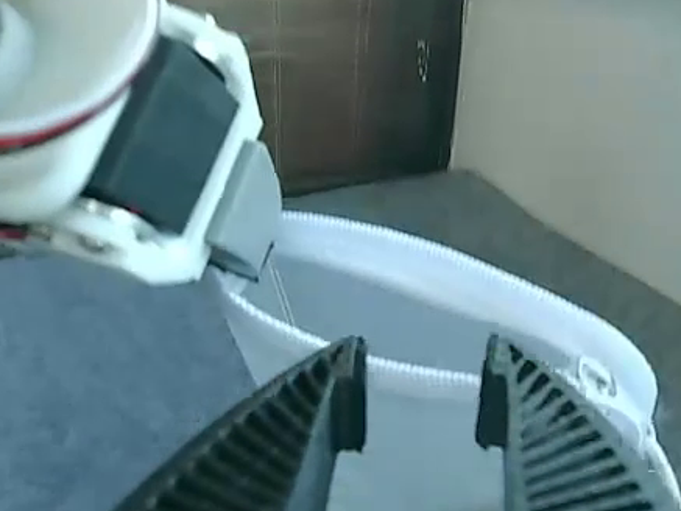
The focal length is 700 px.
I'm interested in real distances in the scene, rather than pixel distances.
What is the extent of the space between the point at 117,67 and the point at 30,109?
0.015 m

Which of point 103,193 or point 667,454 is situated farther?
point 667,454

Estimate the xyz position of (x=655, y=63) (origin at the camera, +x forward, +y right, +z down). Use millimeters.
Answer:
(491, 230, -141)

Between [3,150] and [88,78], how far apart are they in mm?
17

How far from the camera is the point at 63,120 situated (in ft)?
0.370

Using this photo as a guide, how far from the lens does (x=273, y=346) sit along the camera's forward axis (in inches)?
7.21

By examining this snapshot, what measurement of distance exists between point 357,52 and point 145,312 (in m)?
0.336

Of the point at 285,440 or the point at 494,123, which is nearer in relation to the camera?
the point at 285,440

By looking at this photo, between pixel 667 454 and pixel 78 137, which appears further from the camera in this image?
pixel 667 454

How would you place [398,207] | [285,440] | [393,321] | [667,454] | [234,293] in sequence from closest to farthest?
[285,440]
[234,293]
[393,321]
[667,454]
[398,207]

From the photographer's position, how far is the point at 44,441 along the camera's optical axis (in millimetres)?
400

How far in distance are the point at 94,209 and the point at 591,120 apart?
51.7cm

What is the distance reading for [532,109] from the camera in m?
0.624

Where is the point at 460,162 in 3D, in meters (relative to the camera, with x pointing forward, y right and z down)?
(0.747, 0.129, -0.100)

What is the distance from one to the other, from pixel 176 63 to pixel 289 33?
556mm

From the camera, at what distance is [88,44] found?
0.389ft

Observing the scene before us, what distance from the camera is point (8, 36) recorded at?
0.119 meters

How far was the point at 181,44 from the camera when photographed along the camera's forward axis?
12.6 cm

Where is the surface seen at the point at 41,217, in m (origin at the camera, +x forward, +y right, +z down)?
(0.119, -0.048, -0.006)

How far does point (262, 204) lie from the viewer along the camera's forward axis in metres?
0.167

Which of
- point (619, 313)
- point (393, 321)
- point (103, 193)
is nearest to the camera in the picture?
point (103, 193)

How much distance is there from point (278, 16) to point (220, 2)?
0.053 meters

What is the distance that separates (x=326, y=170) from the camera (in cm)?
73.5
